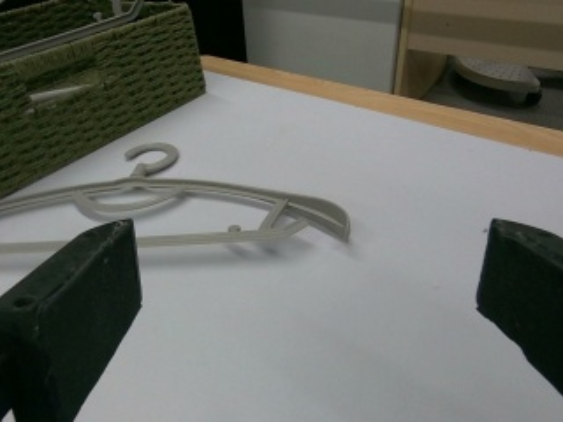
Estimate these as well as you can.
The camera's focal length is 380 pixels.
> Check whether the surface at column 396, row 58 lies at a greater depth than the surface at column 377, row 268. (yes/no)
yes
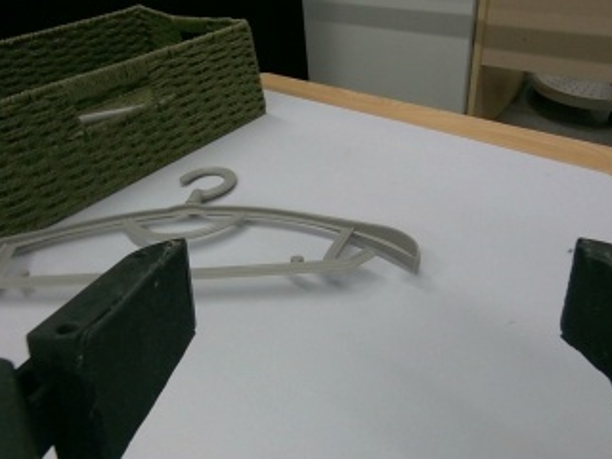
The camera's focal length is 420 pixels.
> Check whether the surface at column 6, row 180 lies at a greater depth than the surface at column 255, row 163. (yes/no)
no
